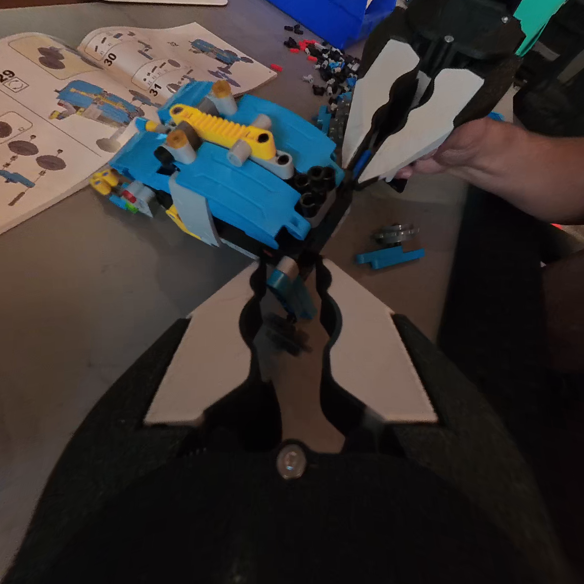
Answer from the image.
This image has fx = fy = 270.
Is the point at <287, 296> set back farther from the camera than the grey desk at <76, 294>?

nope

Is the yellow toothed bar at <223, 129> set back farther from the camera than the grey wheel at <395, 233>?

nope

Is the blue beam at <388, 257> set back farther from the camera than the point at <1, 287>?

yep

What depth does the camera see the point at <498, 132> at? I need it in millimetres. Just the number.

248

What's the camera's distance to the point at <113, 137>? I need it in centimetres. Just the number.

20.6

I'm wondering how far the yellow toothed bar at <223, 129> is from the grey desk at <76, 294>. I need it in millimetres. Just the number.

127

